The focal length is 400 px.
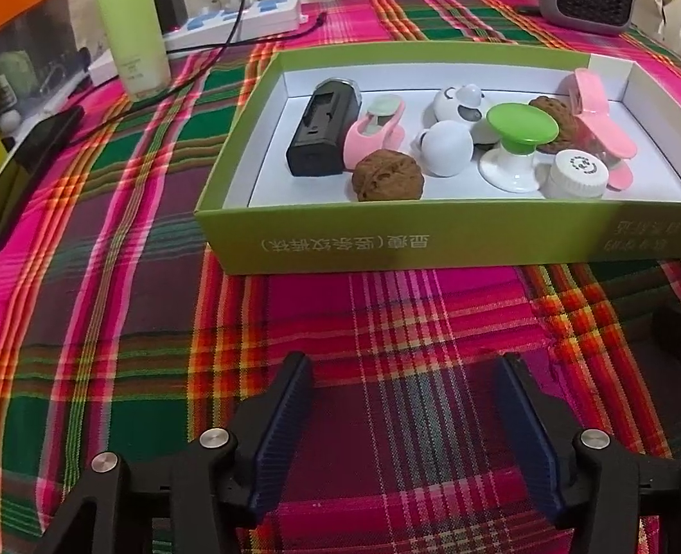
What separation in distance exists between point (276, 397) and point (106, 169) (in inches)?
8.75

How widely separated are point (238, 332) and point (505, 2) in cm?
50.3

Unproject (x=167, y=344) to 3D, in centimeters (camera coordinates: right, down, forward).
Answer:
(-6.9, 2.7, 14.4)

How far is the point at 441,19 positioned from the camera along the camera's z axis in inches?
13.25

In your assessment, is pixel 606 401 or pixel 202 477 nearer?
pixel 202 477

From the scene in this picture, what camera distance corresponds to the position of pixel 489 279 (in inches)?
5.56

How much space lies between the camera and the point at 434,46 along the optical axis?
20.4 centimetres

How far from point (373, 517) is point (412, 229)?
92 millimetres

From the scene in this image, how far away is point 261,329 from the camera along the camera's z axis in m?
0.14

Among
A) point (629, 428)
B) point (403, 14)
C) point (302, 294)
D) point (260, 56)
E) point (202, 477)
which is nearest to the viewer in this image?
point (202, 477)

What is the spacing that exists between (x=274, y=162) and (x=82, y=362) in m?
0.14

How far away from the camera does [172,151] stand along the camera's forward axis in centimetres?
22.5

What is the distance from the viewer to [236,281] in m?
0.16

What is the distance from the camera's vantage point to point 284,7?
33.6 cm

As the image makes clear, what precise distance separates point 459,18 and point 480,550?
439 mm

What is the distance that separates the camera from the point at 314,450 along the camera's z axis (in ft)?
0.37

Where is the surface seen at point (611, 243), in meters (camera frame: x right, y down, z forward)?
(0.104, -0.012, 0.126)

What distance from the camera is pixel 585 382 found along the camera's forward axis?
11.1 cm

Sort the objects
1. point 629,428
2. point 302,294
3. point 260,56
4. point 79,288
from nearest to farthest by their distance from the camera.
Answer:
point 629,428 → point 302,294 → point 79,288 → point 260,56

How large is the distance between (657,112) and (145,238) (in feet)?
0.99

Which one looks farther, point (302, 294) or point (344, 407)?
point (302, 294)

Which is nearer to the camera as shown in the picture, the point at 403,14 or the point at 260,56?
the point at 260,56

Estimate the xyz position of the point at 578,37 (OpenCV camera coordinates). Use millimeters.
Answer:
(239, -252, 302)
